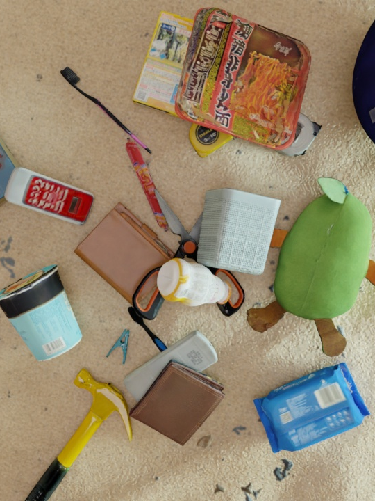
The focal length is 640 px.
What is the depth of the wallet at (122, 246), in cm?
98.4
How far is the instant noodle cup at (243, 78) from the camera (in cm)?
90.8
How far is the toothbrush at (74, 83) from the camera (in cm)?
98.2
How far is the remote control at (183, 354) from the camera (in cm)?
98.5
